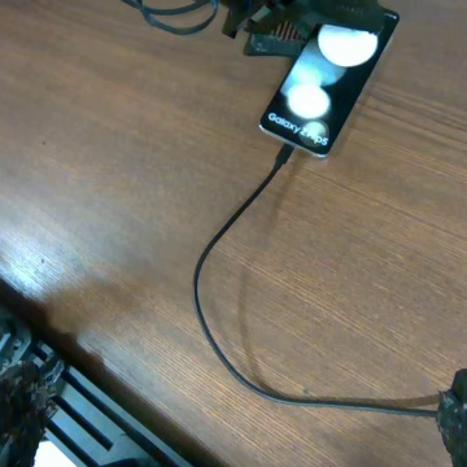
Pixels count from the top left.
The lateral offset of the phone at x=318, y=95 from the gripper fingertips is 0.06 metres right.
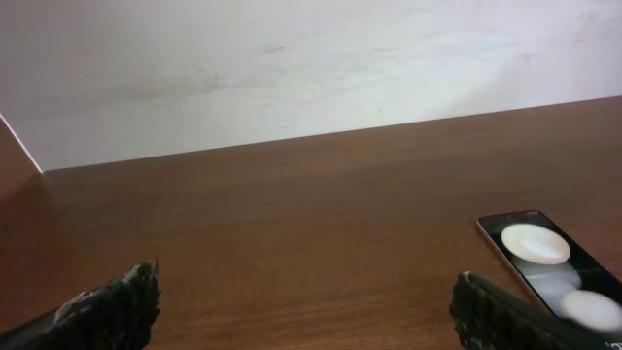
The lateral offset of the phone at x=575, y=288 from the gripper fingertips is 0.23 metres right.
